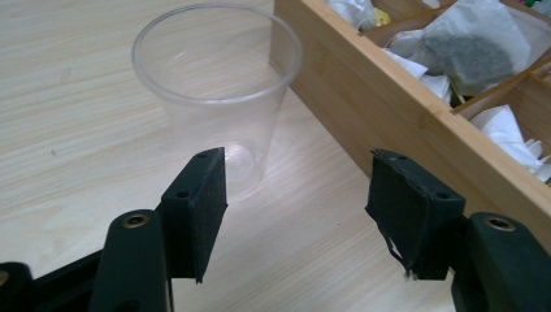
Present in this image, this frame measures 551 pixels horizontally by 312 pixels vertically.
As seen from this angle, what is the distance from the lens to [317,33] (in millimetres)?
187

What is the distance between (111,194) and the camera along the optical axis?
18.0 centimetres

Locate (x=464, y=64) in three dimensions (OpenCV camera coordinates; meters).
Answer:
(0.111, -0.054, 0.165)

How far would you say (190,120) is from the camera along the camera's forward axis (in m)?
0.117

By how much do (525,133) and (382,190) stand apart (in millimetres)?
146

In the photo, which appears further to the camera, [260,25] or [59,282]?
[260,25]

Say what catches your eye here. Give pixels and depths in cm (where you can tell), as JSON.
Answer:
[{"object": "box wall", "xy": [391, 109], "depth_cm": 15.8}, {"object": "cup", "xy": [216, 98]}]

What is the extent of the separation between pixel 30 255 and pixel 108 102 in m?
0.119

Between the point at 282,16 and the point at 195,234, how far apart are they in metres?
0.191

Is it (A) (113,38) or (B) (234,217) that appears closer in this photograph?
(B) (234,217)

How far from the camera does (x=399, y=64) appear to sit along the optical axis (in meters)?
0.156

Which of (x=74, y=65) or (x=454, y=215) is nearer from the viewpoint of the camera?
(x=454, y=215)

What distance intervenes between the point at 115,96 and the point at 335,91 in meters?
0.174

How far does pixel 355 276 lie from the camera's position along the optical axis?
16.4 centimetres

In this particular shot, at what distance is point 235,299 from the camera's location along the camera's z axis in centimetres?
15.2

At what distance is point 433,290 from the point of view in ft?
0.532

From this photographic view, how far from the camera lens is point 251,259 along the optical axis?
16.4 centimetres

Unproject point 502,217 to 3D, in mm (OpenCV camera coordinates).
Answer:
(55, 15, 68)
